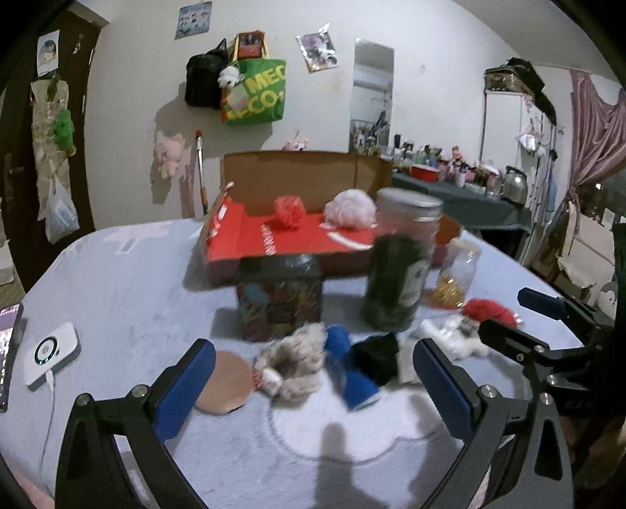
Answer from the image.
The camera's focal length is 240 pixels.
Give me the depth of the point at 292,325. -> 19.8 cm
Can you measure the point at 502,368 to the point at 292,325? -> 21.1 cm
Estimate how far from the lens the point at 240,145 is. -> 119.0 cm
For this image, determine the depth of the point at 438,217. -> 16.9 cm
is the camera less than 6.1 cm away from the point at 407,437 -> no
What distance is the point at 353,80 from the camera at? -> 112.3 cm
